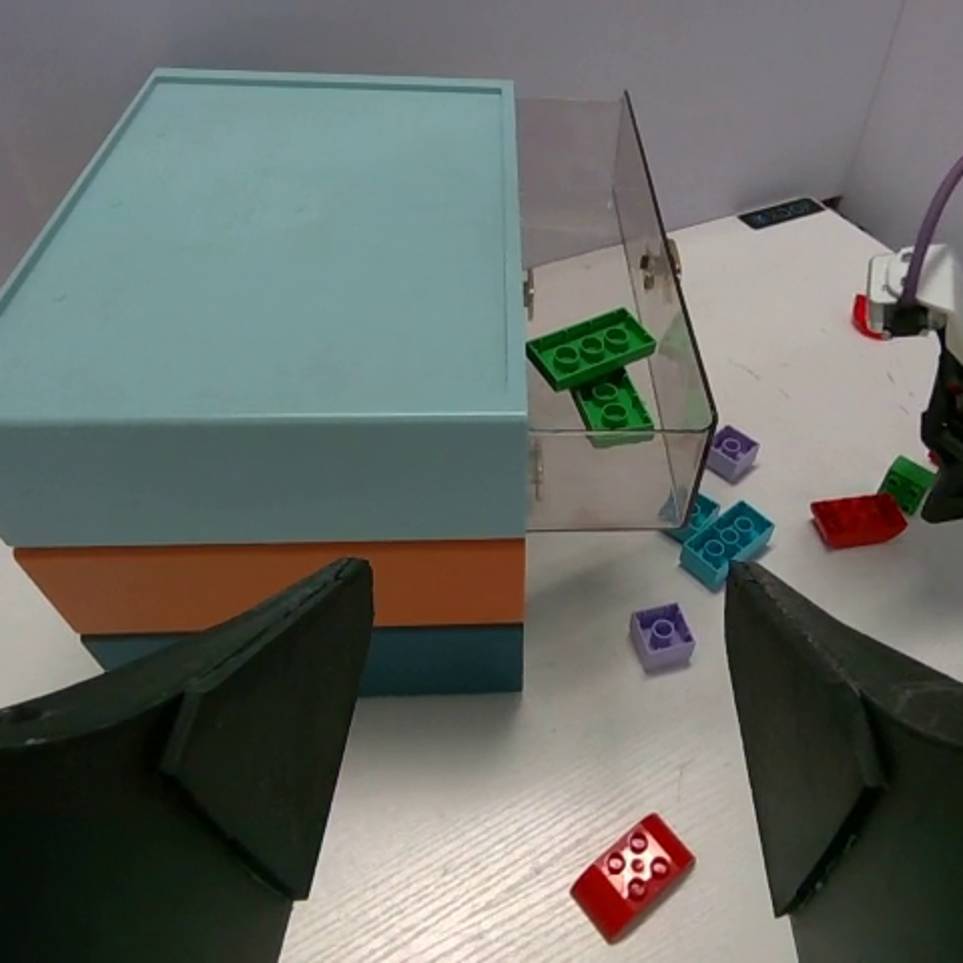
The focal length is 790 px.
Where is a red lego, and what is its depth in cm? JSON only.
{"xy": [620, 887], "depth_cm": 39.6}
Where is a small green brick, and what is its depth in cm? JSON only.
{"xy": [590, 350], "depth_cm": 41.9}
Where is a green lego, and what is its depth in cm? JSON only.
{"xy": [608, 402], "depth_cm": 40.2}
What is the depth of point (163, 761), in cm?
7.6
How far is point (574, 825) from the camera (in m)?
0.433
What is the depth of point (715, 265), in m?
0.814
